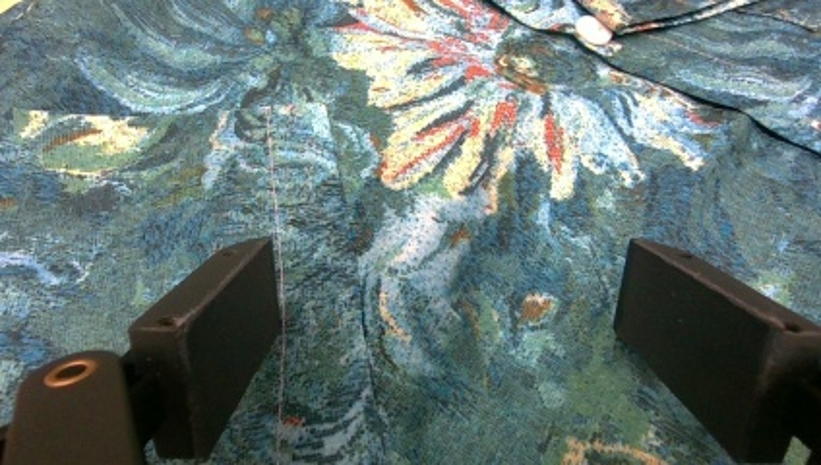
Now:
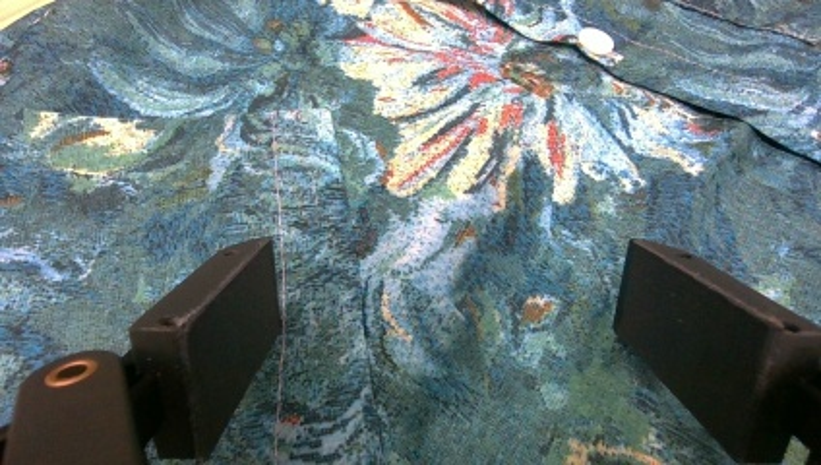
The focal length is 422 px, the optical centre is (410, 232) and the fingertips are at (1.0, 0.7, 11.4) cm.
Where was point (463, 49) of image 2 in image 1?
[458, 37]
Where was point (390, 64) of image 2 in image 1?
[383, 53]
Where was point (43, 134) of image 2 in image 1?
[34, 134]
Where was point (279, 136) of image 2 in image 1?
[274, 132]
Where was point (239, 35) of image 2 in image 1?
[229, 26]
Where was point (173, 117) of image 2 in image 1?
[165, 113]
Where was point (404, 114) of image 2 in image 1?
[398, 102]
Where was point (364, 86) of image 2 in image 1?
[358, 76]
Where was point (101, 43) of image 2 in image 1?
[87, 37]
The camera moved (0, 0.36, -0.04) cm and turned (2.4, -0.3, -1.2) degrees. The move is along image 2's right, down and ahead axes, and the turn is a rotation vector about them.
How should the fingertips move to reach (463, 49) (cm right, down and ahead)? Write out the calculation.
Match in image 1: (458, 37)
Lens distortion: small
With the camera's turn undone = (458, 37) rotated by (-2.4, 0.3, 1.2) degrees = (463, 59)
Disparity in y = 59 − 49 = 10 px
Pixels from centre = 59 − 232 = -173 px
Depth = (focal length × move down − pixels from centre × move ahead) / disparity = (422 × 0.36 − (-173) × (-0.04)) / 10 = (151.92 − 6.92) / 10 = 145 / 10 = 14.5 cm
Right of the camera = (x − centre x) × depth / focal length = (463 − 410) × 14.5 / 422 = 1.8 cm
Down from the camera = (y − centre y) × depth / focal length = (49 − 232) × 14.5 / 422 = -6.3 cm
Offset = (right, down, depth) − fingertips = (1.8, -6.3, 14.5) − (1.0, 0.7, 11.4) = (0.8, -7.0, 3.1) cm
Between the fingers? no
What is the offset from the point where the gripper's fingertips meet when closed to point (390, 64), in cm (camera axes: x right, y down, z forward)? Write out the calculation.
Match in image 1: (383, 53)
Lens distortion: small
With the camera's turn undone = (383, 53) rotated by (-2.4, 0.3, 1.2) degrees = (389, 73)
Disparity in y = 73 − 64 = 9 px, too small to triangulate
Estimated depth ≈ 14.3 cm
Right of the camera = (x − centre x) × depth / focal length = (390 − 410) × 14.3 / 422 = -0.7 cm
Down from the camera = (y − centre y) × depth / focal length = (64 − 232) × 14.3 / 422 = -5.7 cm
Offset = (right, down, depth) − fingertips = (-0.7, -5.7, 14.3) − (1.0, 0.7, 11.4) = (-1.7, -6.4, 2.9) cm
Between the fingers? no
